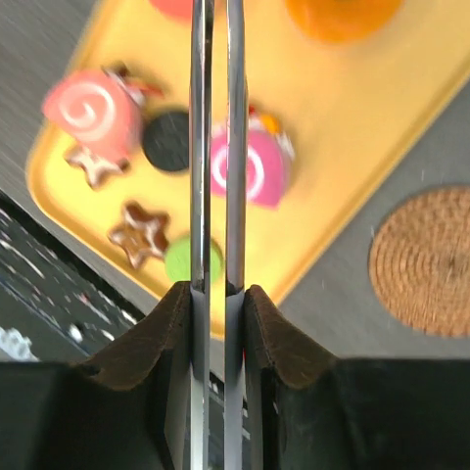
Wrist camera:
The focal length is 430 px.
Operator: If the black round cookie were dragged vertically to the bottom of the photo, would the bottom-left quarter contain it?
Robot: yes
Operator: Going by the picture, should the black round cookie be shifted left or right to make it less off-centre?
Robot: right
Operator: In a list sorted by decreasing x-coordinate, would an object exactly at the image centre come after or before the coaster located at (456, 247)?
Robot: after
